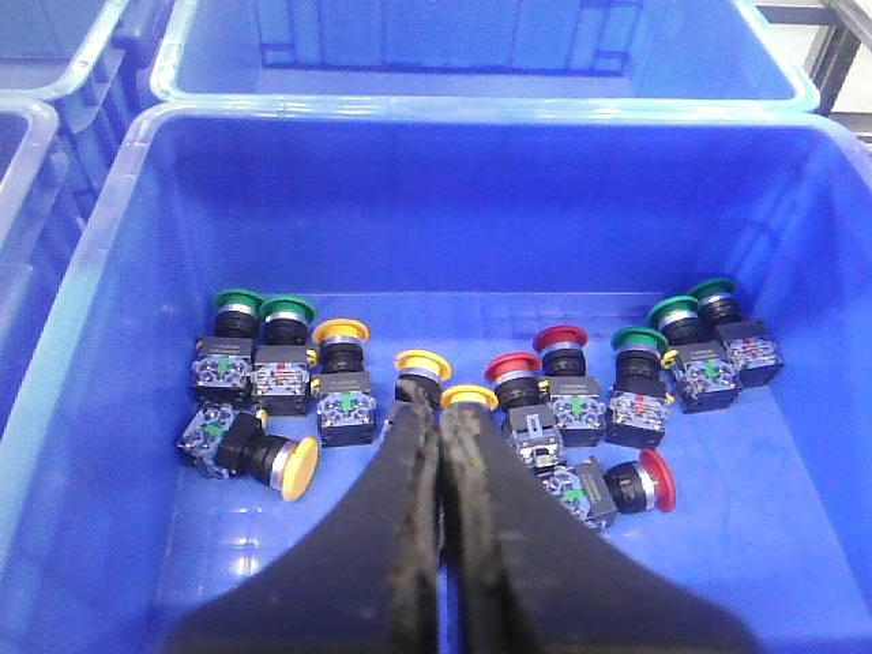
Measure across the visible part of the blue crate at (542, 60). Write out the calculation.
Real span ≈ 41.7 cm
Edges: (158, 60), (786, 60)
Span in the image = 786 - 158 = 628 px
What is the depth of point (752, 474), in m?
0.43
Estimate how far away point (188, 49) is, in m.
0.44
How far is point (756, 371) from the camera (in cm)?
45.8
